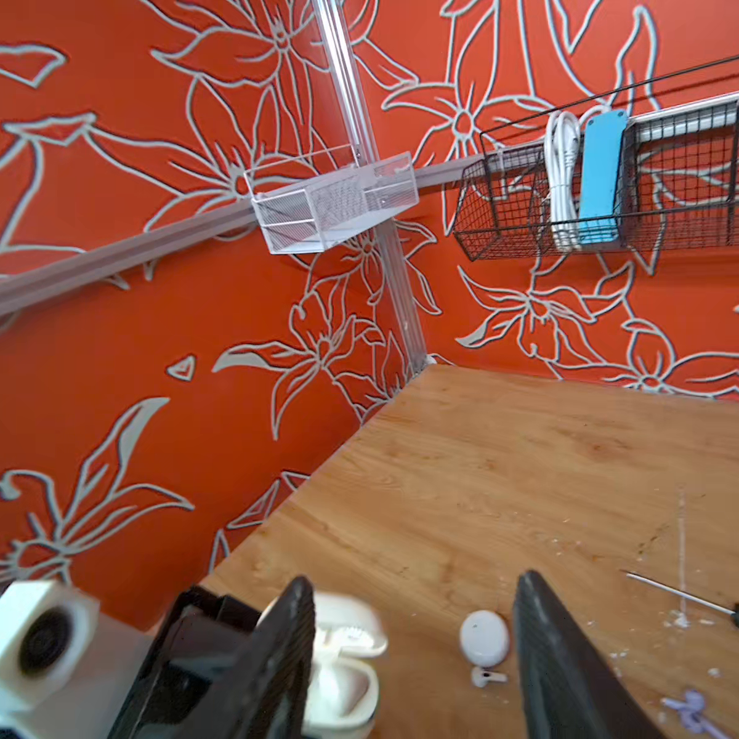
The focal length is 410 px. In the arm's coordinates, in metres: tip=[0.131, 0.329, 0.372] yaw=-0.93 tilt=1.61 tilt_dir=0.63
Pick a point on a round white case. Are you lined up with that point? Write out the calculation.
Round white case: at (484, 633)
Spot straight below the gripper: below the image
Gap right in the image ≈ -0.028 m
Gap up in the image ≈ 0.210 m
Image right, in the arm's axes = (cos(yaw), sin(yaw)) = (cos(-0.93), sin(-0.93)) = (0.598, -0.802)
Image up, in the arm's axes = (-sin(yaw), cos(yaw)) = (0.802, 0.598)
Move = gap right · image right + gap up · image up = -0.028 · (0.598, -0.802) + 0.210 · (0.802, 0.598) = (0.152, 0.148) m
New position = tip + move = (0.131, 0.329) + (0.152, 0.148) = (0.283, 0.477) m
Distance to move = √(0.152² + 0.148²) = 0.212 m
Lined up (within 0.02 m)? 0.212 ≥ 0.02, so no
